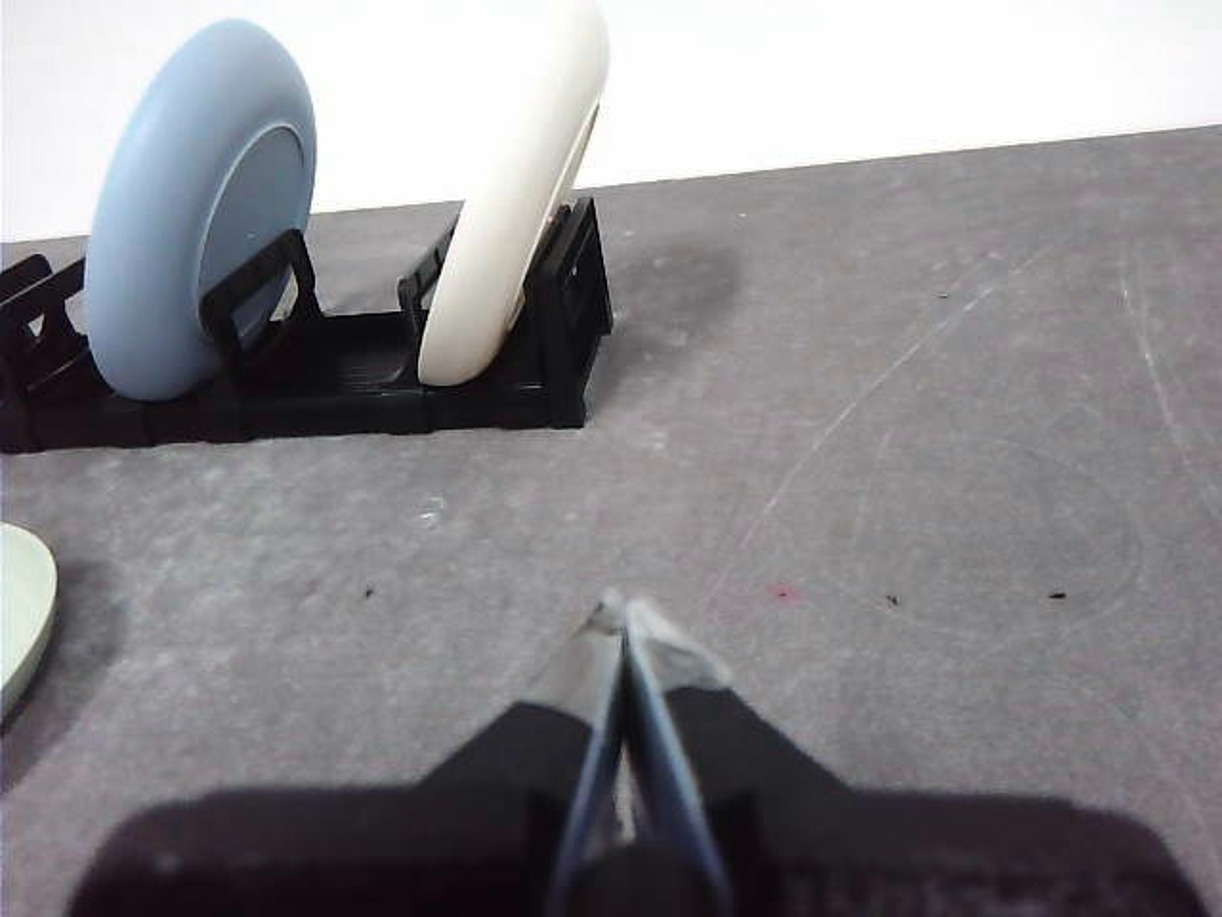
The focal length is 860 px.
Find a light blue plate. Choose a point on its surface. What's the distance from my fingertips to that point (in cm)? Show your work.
Where the fingertips would meet: pixel (625, 622), depth ~ 13.4 cm
Light blue plate: pixel (210, 176), depth ~ 38.0 cm
Forward = object depth - fingertip depth = 38.0 - 13.4 = 24.6 cm
Right of the fingertips ~ -18.2 cm
Down from the fingertips ~ -14.9 cm
Distance = sqrt(forward**2 + right**2 + down**2) = sqrt(24.6**2 + (-18.2)**2 + (-14.9)**2) = 34.0 cm
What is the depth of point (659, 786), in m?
0.095
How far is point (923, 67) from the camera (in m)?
0.674
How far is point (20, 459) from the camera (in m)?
0.466
